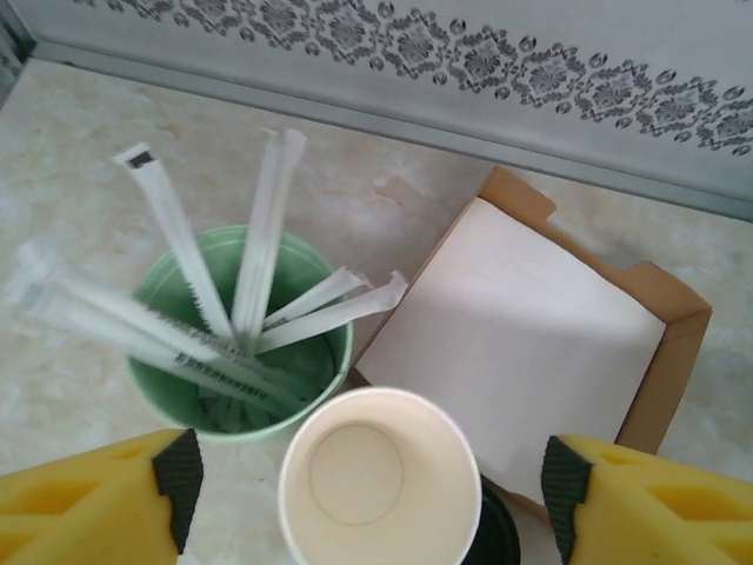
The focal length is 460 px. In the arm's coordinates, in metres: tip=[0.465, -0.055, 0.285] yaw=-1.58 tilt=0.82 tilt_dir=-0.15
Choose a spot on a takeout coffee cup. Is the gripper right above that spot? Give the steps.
Takeout coffee cup: pixel (380, 471)
Going straight down, the gripper lands at: (319, 458)
Offset right in the picture: about 0.040 m
Offset up in the picture: about -0.008 m
Picture right, in the arm's axes = (cos(yaw), sin(yaw)) = (cos(-1.58), sin(-1.58)) = (-0.009, -1.000)
Picture up, in the arm's axes = (-sin(yaw), cos(yaw)) = (1.000, -0.009)
Move = offset right * picture right + offset up * picture up = 0.040 * (-0.009, -1.000) + (-0.008) * (1.000, -0.009) = (-0.008, -0.040) m
Target = tip + move = (0.465, -0.055) + (-0.008, -0.040) = (0.457, -0.095) m
Distance to move = sqrt((-0.008)^2 + (-0.040)^2) = 0.041 m
Lined up (within 0.02 m)? 0.041 >= 0.02, so no
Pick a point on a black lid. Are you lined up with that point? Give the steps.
Black lid: pixel (495, 536)
Going straight down, the gripper lands at: (319, 458)
Offset right in the picture: about 0.122 m
Offset up in the picture: about -0.050 m
Picture right, in the arm's axes = (cos(yaw), sin(yaw)) = (cos(-1.58), sin(-1.58)) = (-0.009, -1.000)
Picture up, in the arm's axes = (-sin(yaw), cos(yaw)) = (1.000, -0.009)
Move = offset right * picture right + offset up * picture up = 0.122 * (-0.009, -1.000) + (-0.050) * (1.000, -0.009) = (-0.051, -0.122) m
Target = tip + move = (0.465, -0.055) + (-0.051, -0.122) = (0.414, -0.177) m
Distance to move = sqrt((-0.051)^2 + (-0.122)^2) = 0.132 m
Lined up (within 0.02 m)? 0.132 >= 0.02, so no
